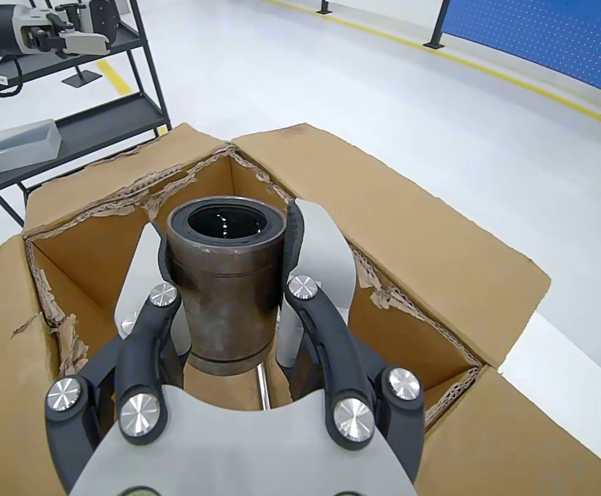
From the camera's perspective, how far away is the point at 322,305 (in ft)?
0.309

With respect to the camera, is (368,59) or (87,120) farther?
(368,59)

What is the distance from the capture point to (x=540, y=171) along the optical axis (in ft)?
5.235

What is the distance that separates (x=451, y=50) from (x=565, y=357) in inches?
99.89

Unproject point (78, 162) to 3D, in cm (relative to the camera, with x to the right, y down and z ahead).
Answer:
(-121.7, -45.1, 141.1)

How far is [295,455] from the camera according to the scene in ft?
0.221

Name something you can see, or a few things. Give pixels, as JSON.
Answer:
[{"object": "dark metal sleeve", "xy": [226, 282]}]

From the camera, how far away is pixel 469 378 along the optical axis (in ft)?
0.661

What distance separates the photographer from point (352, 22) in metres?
2.896

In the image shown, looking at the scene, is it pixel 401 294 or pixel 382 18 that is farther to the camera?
pixel 382 18

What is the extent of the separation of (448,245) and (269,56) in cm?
268.5

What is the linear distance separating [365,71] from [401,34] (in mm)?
920

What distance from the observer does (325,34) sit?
2.685 m

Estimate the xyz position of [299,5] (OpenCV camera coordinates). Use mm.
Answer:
(-2, -2909, 3256)

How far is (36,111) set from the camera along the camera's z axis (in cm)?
171.4

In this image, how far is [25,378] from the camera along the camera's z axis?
176 millimetres

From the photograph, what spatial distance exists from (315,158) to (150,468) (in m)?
0.296

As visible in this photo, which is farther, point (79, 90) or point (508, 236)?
point (79, 90)
